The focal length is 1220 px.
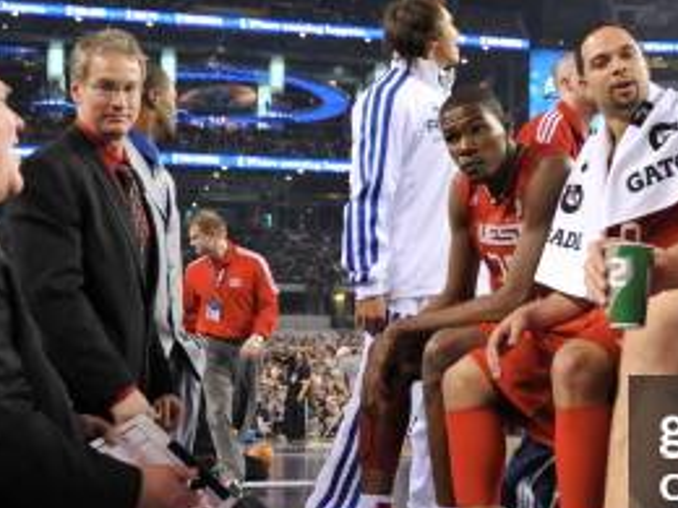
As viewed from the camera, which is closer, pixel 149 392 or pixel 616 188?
pixel 616 188

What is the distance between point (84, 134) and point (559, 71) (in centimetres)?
234

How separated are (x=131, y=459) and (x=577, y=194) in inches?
48.3

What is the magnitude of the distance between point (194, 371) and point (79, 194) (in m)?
0.78

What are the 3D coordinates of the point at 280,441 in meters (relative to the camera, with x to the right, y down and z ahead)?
(-0.66, 2.16, 14.11)

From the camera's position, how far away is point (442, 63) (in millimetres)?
4114

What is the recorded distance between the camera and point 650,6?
92.5ft

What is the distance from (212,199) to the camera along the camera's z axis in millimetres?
27719

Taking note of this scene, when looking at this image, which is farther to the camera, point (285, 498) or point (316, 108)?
point (316, 108)

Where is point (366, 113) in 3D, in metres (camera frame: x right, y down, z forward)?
(0.09, -0.46, 4.04)

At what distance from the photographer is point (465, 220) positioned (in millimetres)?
3482

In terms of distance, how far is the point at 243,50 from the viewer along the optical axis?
2756 centimetres

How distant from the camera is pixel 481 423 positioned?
299cm

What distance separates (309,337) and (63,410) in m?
18.3

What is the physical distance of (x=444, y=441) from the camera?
128 inches

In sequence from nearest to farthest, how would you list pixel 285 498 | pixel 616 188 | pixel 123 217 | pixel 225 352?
pixel 616 188
pixel 123 217
pixel 285 498
pixel 225 352

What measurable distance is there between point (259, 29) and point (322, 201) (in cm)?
412

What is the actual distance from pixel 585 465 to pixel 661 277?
67 cm

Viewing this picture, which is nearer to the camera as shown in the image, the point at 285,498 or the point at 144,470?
the point at 144,470

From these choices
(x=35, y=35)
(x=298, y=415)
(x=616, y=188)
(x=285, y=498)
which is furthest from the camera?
(x=35, y=35)

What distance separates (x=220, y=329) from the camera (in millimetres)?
8573

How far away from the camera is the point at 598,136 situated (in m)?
2.73

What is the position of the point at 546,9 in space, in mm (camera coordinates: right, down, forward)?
(4713, -5578, 27401)
